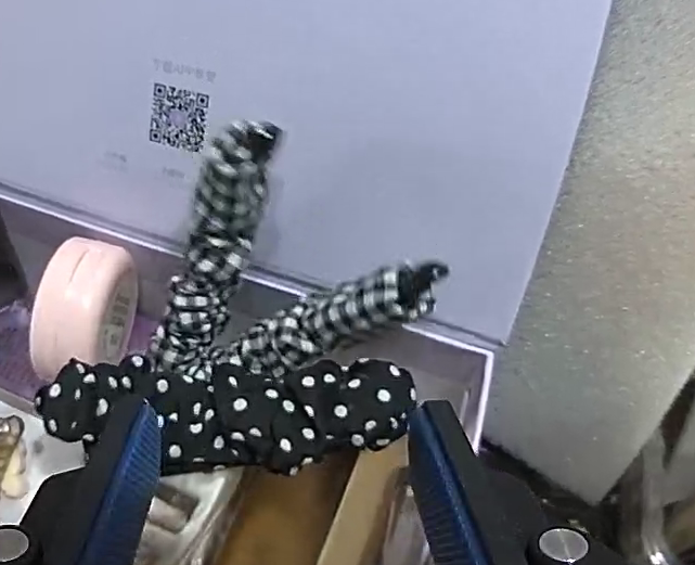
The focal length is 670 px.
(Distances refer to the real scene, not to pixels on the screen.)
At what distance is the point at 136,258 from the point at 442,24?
128mm

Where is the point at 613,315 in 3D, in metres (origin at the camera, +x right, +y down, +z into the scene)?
(0.075, 0.010, 0.178)

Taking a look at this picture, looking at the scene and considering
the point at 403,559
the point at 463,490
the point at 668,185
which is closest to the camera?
the point at 463,490

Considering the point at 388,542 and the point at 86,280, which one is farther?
the point at 86,280

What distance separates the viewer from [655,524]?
0.177 m

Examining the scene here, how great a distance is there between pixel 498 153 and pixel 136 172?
0.113 meters

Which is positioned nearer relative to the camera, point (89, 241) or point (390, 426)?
point (390, 426)

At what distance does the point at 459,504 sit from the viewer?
0.294ft

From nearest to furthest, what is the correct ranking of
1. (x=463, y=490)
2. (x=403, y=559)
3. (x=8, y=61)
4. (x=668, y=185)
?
1. (x=463, y=490)
2. (x=668, y=185)
3. (x=403, y=559)
4. (x=8, y=61)

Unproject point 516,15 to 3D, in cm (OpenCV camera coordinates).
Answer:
(4.5, -6.7, 15.8)

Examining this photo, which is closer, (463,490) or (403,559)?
(463,490)

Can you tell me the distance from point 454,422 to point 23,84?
7.20 inches

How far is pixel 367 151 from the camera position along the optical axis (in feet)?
0.602

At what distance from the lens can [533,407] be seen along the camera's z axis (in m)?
0.212

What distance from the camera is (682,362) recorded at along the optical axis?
0.553ft

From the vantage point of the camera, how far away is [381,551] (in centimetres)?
17.0

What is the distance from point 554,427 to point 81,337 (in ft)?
0.502

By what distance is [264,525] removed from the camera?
0.177m

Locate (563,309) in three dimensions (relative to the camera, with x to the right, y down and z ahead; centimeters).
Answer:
(6.3, 0.8, 18.8)

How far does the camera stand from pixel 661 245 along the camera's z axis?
0.525 feet

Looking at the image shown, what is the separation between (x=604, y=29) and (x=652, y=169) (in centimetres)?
3.8

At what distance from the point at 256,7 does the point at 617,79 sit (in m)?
0.100

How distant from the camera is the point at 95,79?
7.68 inches
